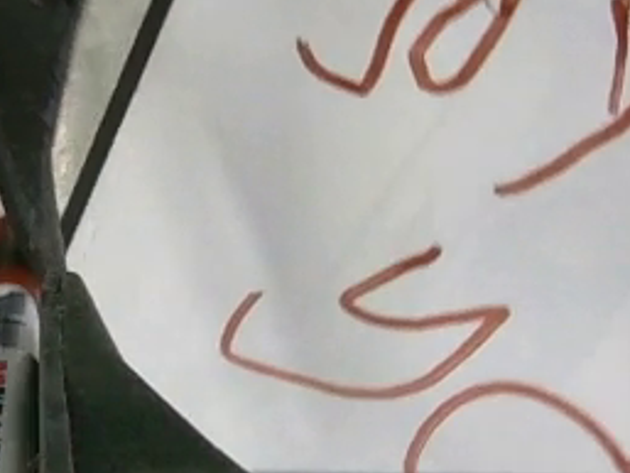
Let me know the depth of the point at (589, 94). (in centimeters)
Around 25.1 cm.
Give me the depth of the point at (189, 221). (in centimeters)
I'd say 30.0 cm.
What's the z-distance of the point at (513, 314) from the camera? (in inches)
I'd estimate 11.0 in.
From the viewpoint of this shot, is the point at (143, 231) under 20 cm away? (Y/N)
N.
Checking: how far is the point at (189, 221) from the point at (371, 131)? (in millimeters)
roughly 60 mm
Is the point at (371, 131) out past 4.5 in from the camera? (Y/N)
Y.
